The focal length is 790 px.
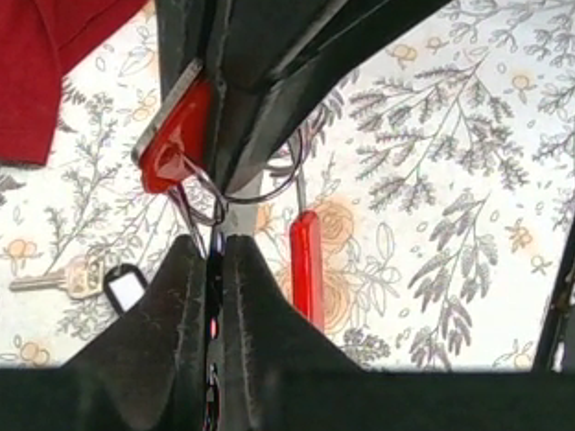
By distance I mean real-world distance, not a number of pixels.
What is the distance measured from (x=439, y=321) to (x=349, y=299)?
0.044 metres

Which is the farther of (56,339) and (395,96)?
(395,96)

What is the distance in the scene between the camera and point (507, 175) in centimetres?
42.5

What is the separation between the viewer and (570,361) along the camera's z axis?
38.0 cm

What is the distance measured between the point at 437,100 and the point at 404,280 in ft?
0.361

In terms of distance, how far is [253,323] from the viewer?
0.100 metres

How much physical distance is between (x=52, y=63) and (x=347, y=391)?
0.478m

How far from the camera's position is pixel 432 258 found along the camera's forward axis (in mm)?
408

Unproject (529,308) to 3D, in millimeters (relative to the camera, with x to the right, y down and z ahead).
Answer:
(115, 43, 393)

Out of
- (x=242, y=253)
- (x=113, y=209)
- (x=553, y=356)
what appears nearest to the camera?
(x=242, y=253)

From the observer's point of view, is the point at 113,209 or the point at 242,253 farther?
the point at 113,209

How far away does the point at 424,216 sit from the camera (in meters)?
0.419

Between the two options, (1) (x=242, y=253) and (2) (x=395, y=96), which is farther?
(2) (x=395, y=96)

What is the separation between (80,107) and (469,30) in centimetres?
23.7

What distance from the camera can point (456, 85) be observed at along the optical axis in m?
0.453

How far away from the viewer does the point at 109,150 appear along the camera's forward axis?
1.493 feet

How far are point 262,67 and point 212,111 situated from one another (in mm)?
18

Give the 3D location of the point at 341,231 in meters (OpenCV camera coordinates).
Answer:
(0.027, 0.007, 0.419)

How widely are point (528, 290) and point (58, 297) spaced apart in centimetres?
23.8

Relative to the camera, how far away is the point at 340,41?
12.7 cm

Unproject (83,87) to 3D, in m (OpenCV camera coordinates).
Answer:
(-0.126, -0.079, 0.477)

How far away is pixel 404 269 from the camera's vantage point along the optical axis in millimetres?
407

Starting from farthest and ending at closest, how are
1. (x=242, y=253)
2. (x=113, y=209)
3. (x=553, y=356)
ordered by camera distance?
1. (x=113, y=209)
2. (x=553, y=356)
3. (x=242, y=253)
